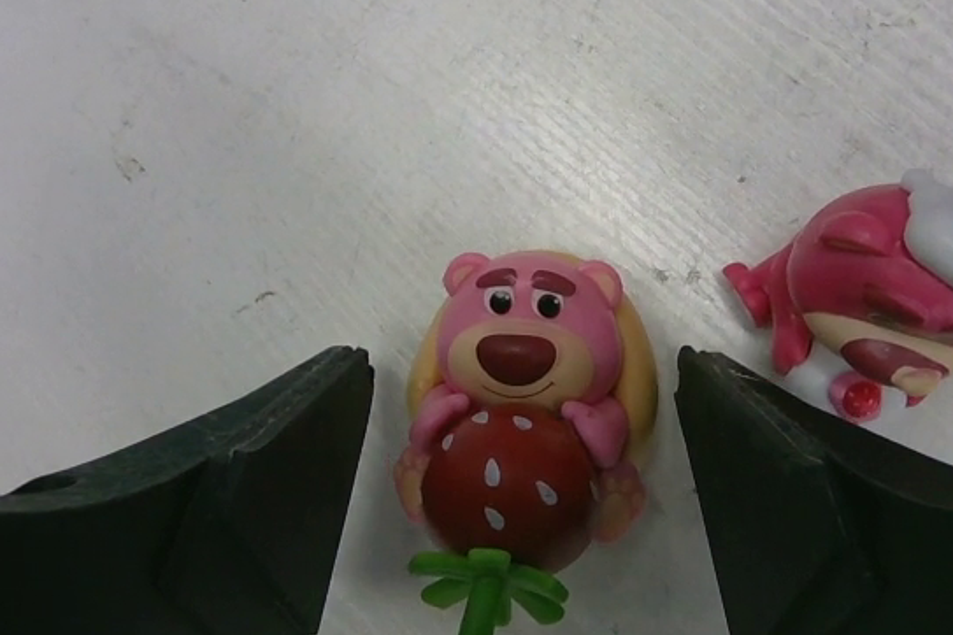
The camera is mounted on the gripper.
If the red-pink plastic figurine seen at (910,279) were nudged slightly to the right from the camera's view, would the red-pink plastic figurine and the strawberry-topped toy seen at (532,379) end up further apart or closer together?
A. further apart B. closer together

A

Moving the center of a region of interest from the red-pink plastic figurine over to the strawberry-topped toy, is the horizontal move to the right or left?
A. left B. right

A

